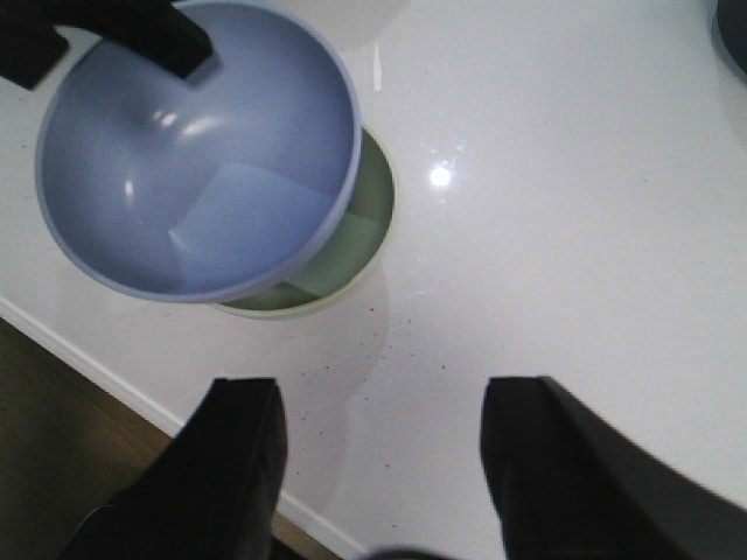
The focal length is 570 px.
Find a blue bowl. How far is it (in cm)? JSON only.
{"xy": [197, 151], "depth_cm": 29.4}
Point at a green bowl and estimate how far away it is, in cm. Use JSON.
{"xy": [350, 251], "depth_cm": 32.8}
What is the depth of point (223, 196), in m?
0.289
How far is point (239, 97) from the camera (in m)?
0.288
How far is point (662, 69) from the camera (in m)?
0.408
